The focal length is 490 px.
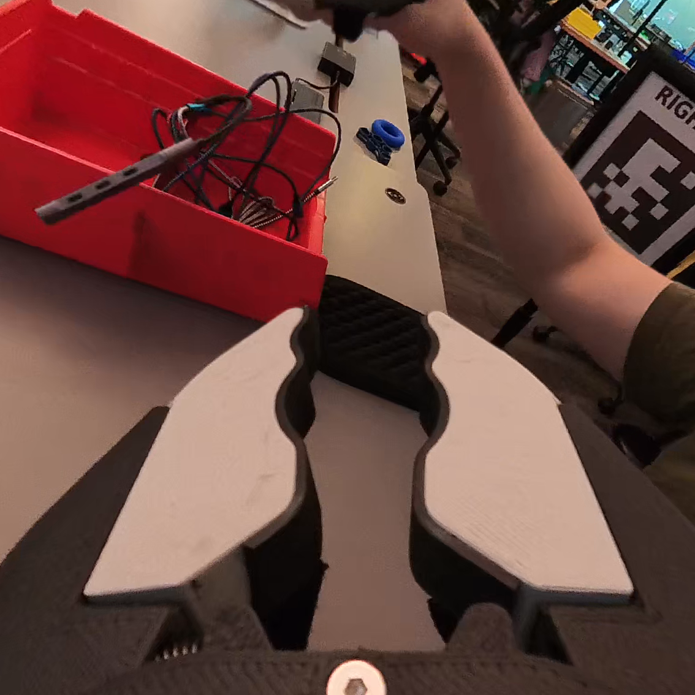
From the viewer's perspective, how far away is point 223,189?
0.551 meters

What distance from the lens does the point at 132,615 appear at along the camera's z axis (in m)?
0.062

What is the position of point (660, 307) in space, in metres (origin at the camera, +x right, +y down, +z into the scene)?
(0.276, -0.035, 0.416)

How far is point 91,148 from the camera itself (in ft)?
1.630

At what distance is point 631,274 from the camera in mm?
443

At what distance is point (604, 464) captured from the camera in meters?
0.079

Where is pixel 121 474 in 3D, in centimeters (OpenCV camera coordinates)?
(-3.6, 2.0, 8.1)

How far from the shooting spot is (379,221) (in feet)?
2.180

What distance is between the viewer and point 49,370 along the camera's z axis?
13.57 inches

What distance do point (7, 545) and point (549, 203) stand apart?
470 millimetres

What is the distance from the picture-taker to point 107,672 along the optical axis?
57 mm

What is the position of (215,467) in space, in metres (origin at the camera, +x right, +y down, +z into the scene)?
(-0.021, 0.019, 0.081)

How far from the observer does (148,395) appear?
0.365 metres
